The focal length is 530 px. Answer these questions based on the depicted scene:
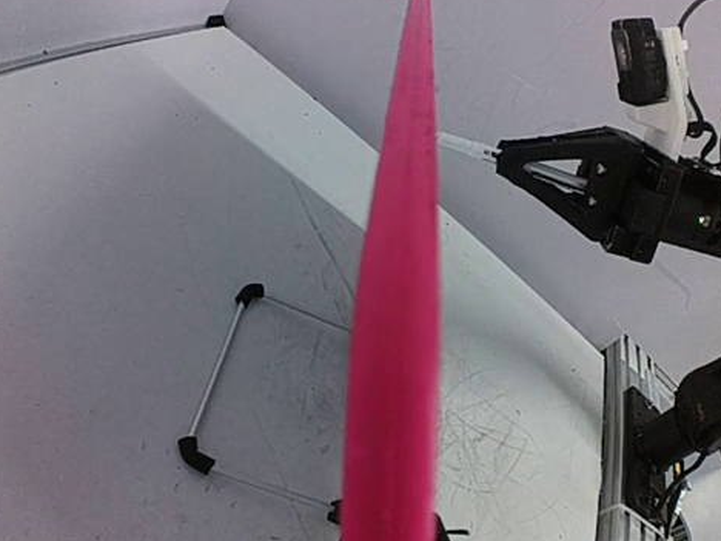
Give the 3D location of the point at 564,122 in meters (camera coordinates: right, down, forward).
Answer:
(0.248, -0.181, 0.590)

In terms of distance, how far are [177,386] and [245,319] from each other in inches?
3.19

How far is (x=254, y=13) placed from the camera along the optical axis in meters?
0.680

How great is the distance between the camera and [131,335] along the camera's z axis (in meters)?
0.319

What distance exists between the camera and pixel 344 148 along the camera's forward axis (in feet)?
2.049

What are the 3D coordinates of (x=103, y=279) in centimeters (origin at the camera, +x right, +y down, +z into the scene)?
(-17.6, 0.7, 33.1)

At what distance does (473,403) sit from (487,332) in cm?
10.8

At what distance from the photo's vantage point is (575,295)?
69.0 centimetres

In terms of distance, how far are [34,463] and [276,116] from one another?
457mm

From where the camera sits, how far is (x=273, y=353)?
37.6cm

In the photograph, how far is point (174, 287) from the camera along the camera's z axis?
36.3 centimetres

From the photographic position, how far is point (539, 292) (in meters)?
0.705

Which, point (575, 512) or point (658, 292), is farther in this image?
point (658, 292)

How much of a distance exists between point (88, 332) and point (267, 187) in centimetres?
24.1

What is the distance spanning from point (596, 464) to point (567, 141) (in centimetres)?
38.0

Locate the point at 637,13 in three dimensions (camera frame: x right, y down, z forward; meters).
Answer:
(0.315, -0.299, 0.497)

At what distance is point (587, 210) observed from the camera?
30.5 centimetres

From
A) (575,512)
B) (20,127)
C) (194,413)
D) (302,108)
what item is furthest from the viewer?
(302,108)

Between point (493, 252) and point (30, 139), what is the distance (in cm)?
57.9

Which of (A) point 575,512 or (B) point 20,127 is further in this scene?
(A) point 575,512

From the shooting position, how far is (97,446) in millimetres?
261

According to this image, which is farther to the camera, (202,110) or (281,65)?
(281,65)

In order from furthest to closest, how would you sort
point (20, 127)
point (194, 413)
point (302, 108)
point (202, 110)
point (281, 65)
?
point (281, 65) > point (302, 108) > point (202, 110) > point (20, 127) > point (194, 413)
